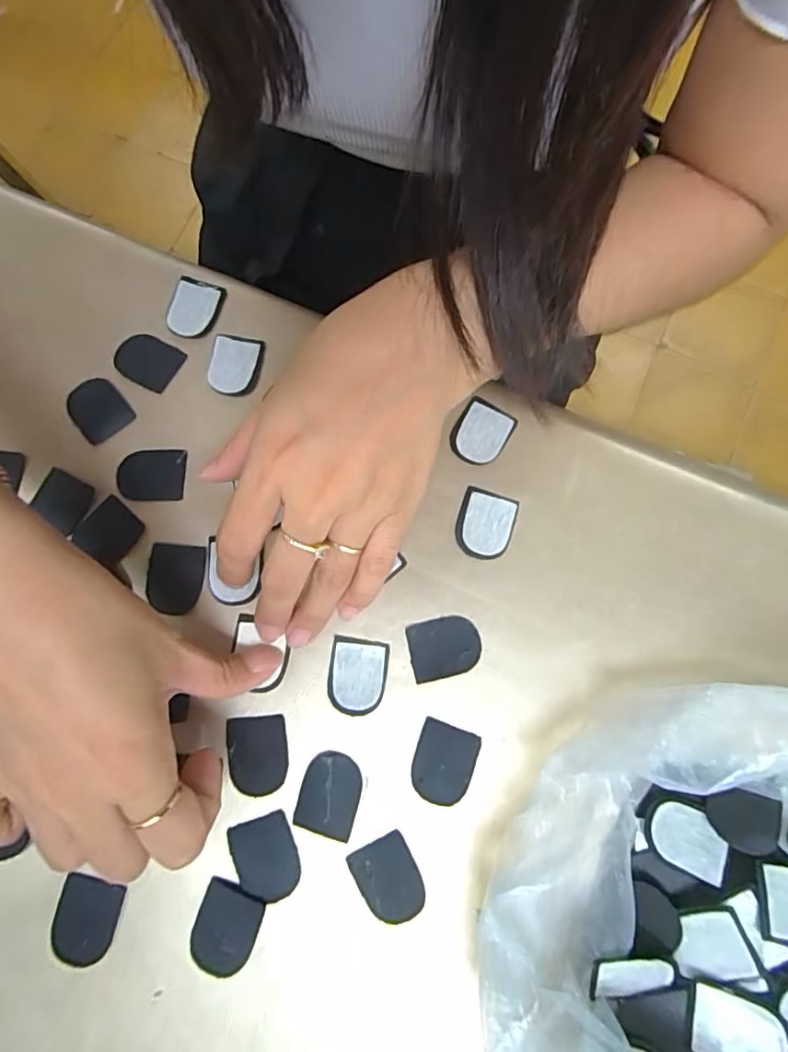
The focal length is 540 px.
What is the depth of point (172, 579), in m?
0.264
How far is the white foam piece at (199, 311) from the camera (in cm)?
29.7
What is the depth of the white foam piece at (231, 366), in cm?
29.1
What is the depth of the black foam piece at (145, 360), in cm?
29.0
